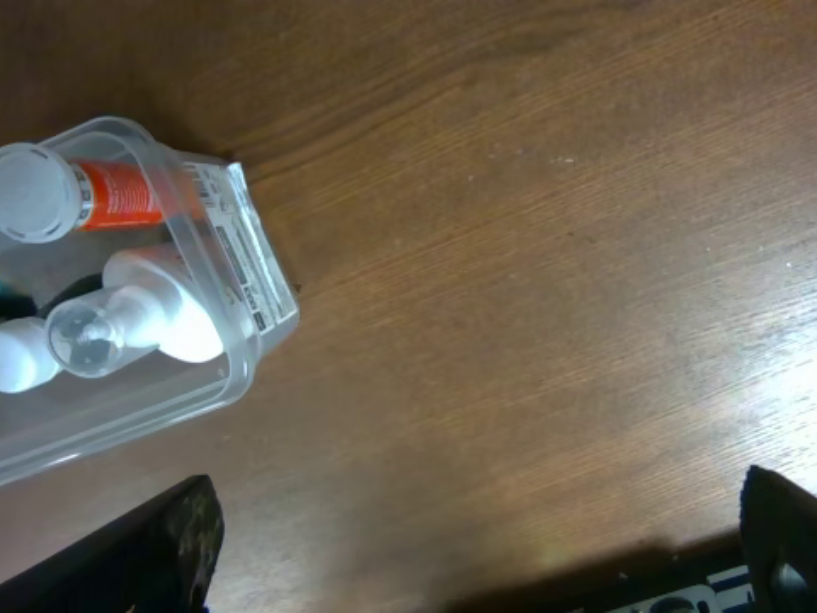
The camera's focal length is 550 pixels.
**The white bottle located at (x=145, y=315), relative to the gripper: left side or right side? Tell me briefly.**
left

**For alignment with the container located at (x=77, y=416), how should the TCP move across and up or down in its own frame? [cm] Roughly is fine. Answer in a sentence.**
It's 26 centimeters left and 15 centimeters down.

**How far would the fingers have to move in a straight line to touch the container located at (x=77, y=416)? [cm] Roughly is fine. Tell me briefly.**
About 38 centimeters from the container located at (x=77, y=416).

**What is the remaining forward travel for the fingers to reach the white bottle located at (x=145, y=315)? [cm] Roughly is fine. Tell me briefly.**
Something like 12 centimeters.

